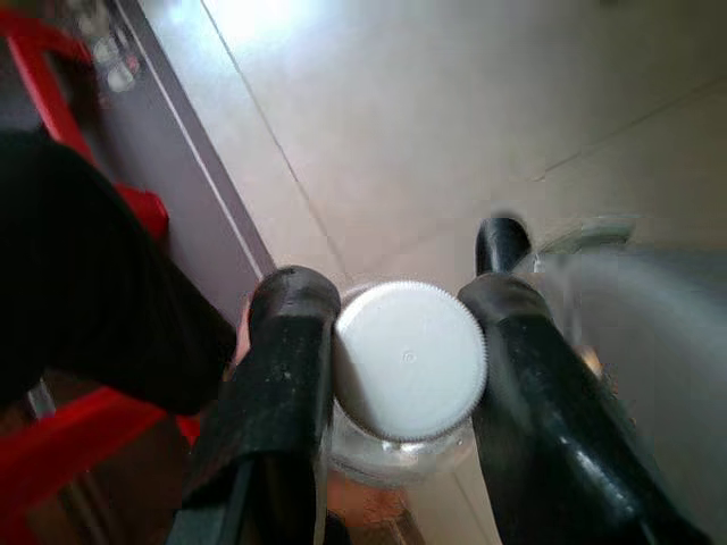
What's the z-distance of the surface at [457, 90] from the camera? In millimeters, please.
approximately 662 mm

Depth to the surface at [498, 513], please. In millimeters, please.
approximately 76 mm

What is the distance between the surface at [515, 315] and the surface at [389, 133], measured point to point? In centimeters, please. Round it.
approximately 64 cm

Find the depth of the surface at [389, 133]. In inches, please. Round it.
approximately 27 in

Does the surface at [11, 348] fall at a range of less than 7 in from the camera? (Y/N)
N

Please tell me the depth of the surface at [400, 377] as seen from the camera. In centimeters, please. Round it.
approximately 8 cm

